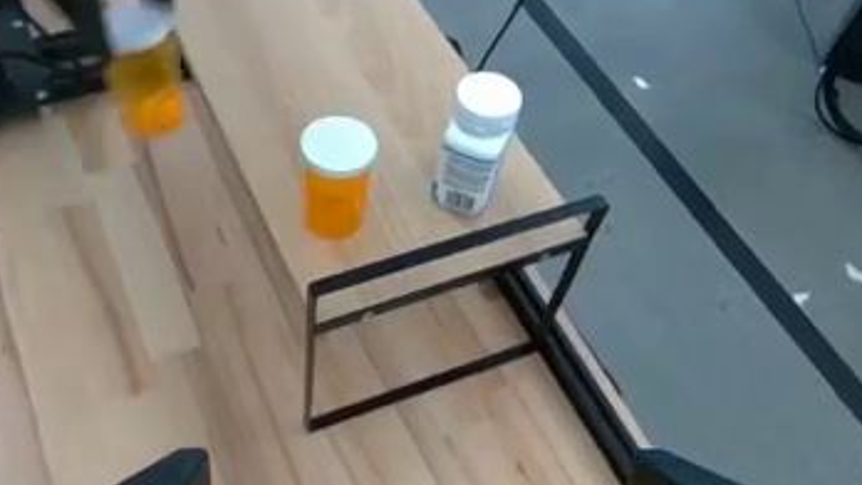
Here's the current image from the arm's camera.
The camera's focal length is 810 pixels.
Choose false or true: the white cap at (340, 147) is to the right of the translucent orange medicine bottle at (147, 55).
a) false b) true
b) true

Suppose I mirror this picture across its vertical axis. Would the translucent orange medicine bottle at (147, 55) then appear on the right or left?
a) right b) left
a) right

